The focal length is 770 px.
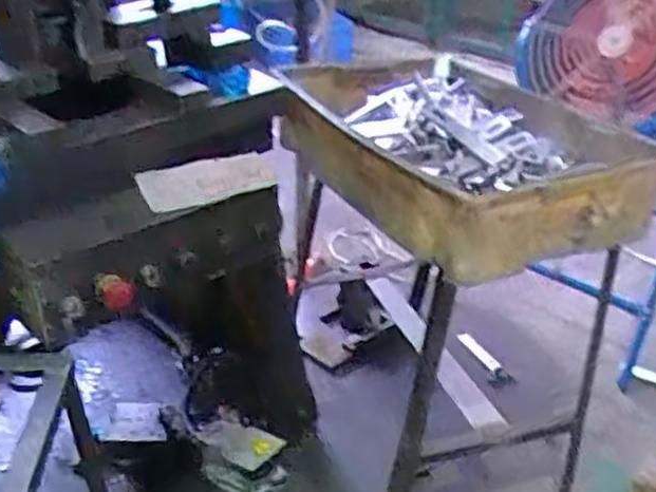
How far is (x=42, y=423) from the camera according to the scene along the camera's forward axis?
0.766 m

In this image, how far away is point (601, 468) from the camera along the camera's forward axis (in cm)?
161.8

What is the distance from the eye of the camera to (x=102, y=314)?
0.995 metres

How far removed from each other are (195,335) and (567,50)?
1.060 m

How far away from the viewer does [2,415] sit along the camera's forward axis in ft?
5.358

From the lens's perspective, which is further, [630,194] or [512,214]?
[630,194]

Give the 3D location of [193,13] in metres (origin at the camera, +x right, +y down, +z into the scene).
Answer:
(-0.215, -0.373, 1.222)

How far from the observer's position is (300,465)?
170.7cm

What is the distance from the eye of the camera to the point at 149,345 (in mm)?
1729

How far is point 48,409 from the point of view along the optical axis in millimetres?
776

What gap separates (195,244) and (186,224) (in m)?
0.038

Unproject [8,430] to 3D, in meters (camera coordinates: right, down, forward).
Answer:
(-0.670, 0.388, 1.589)

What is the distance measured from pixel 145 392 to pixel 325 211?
0.740 m

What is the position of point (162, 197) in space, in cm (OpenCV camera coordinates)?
(-24.1, -7.0, 110.7)

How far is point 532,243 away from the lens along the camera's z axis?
3.395 feet

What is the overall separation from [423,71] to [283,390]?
759 millimetres

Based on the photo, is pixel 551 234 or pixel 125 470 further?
pixel 125 470

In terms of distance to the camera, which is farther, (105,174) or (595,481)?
(595,481)

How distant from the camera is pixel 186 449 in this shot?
5.024ft

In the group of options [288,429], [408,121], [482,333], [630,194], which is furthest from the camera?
[482,333]

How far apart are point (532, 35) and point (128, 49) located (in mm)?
1033

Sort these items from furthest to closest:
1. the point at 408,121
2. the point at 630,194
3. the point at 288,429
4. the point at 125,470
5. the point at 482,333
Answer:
1. the point at 482,333
2. the point at 288,429
3. the point at 125,470
4. the point at 408,121
5. the point at 630,194

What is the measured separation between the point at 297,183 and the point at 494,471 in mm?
732
